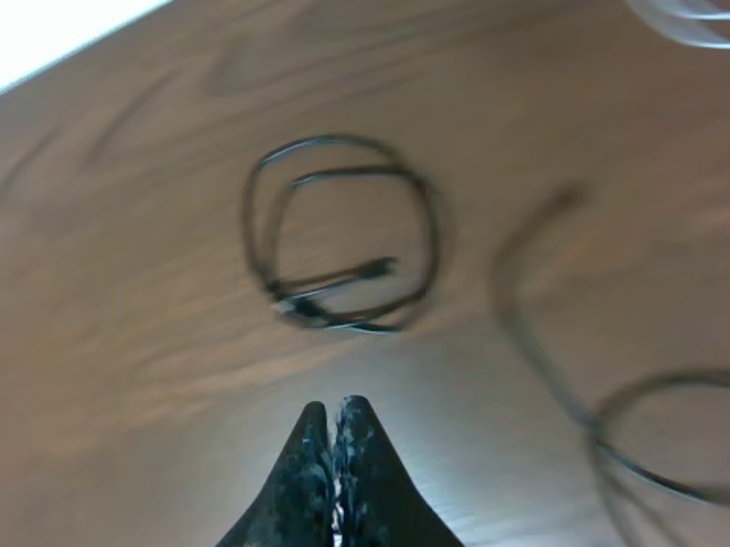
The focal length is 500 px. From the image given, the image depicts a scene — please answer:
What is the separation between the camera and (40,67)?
0.433 metres

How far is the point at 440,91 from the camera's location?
1.293ft

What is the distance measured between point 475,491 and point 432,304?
0.144 metres

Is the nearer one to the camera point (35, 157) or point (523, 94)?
point (523, 94)

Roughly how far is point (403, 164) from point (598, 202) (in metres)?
0.146

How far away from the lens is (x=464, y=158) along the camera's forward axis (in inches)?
15.36

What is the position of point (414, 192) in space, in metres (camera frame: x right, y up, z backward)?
(0.038, 0.064, -0.394)

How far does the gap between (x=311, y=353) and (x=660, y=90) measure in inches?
12.87

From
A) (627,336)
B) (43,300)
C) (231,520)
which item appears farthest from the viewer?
(43,300)

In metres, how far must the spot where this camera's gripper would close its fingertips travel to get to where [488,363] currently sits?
0.307

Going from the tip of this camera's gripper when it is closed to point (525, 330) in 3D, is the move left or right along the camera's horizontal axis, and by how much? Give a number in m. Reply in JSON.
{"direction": "right", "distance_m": 0.127}

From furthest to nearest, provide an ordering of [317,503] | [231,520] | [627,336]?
1. [231,520]
2. [627,336]
3. [317,503]

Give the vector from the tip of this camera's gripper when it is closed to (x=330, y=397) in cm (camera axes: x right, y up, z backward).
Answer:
(-2.0, -6.5, -30.1)

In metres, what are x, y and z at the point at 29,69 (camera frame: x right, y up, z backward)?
(-0.312, 0.191, -0.430)

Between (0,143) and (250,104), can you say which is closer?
(250,104)

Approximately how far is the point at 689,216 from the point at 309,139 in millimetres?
288

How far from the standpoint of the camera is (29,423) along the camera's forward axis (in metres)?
0.430

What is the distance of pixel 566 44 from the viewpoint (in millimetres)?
384

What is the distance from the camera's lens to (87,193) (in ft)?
1.412

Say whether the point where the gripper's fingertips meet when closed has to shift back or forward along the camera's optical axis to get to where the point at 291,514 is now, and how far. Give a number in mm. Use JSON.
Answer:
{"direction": "back", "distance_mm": 38}

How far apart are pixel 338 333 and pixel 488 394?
0.405 ft

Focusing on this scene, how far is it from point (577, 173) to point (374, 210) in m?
0.152

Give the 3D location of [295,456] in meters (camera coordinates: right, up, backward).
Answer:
(-0.010, -0.026, -0.071)

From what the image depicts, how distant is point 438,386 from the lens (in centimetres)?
38.6

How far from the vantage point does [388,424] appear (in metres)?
0.389

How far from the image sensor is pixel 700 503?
14.25 inches

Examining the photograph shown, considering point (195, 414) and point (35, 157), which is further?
point (35, 157)
